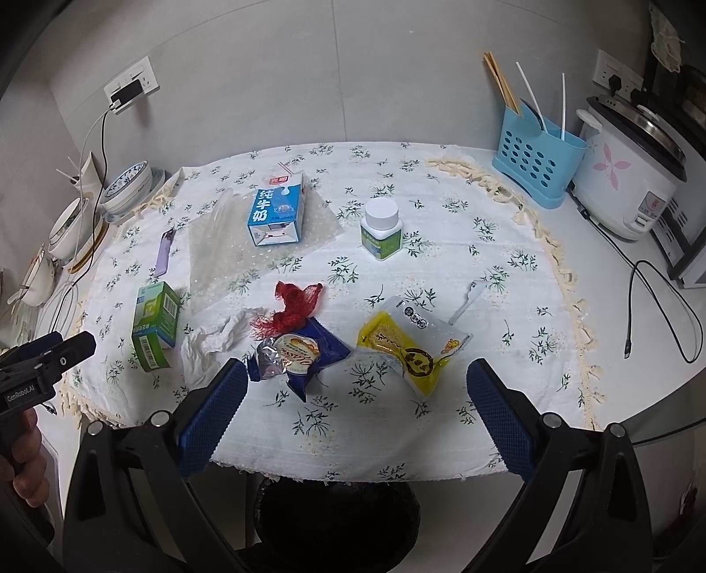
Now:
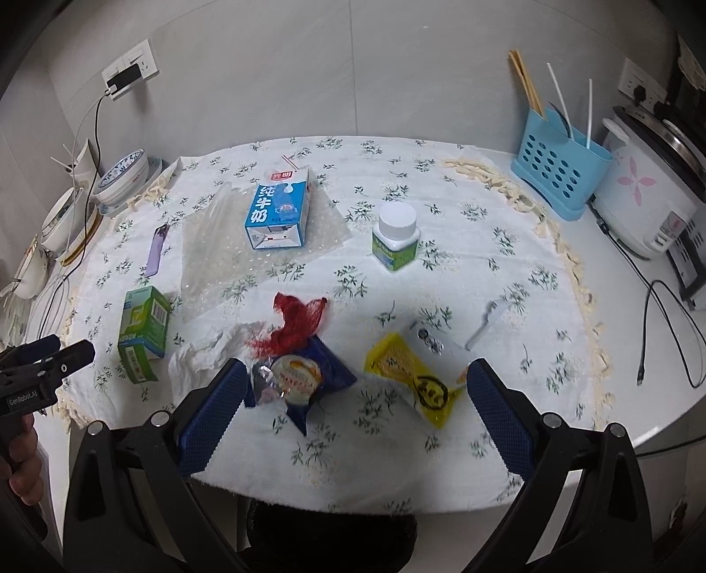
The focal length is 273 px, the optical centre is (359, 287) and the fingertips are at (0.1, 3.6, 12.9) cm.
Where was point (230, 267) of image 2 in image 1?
[234, 263]
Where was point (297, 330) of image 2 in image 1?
[296, 312]
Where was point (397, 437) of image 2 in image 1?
[389, 405]
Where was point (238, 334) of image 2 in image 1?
[244, 319]
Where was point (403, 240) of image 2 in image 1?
[387, 229]
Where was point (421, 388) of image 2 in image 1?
[409, 358]
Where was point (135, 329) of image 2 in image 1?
[148, 320]
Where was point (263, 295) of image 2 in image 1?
[265, 286]
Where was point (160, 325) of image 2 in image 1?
[171, 317]
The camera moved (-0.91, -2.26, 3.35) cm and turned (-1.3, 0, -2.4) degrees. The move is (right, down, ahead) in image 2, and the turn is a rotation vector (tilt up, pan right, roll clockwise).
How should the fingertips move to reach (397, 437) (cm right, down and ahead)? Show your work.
Match in image 1: (389, 405)
Lens distortion: too large to triangulate
Depth ~ 20.8 cm
Right of the camera ~ 3.3 cm
Down from the camera ~ 13.0 cm
From the fingertips = (right, down, depth) - fingertips = (3.3, 13.0, 20.8) - (0.1, 3.6, 12.9) = (3.2, 9.4, 7.9) cm
Between the fingers? no
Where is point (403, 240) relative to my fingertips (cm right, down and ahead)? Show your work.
Match in image 1: (387, 229)
Lens distortion: small
Without the rotation = (387, 229) rotated by (1.3, 0, 2.4) degrees = (390, 224)
Shift in y = 224 - 240 = -16 px
Pixels from centre = 224 - 287 = -63 px
Depth = (focal length * move down - pixels from centre * move ahead) / shift = (273 * (-2.26) - (-63) * 3.35) / (-16) = (-616.98 - (-211.05)) / (-16) = -405.93 / (-16) = 25.4 cm
Right of the camera ~ 4.2 cm
Down from the camera ~ -4.5 cm
From the fingertips = (right, down, depth) - fingertips = (4.2, -4.5, 25.4) - (0.1, 3.6, 12.9) = (4.1, -8.1, 12.5) cm
Between the fingers? no
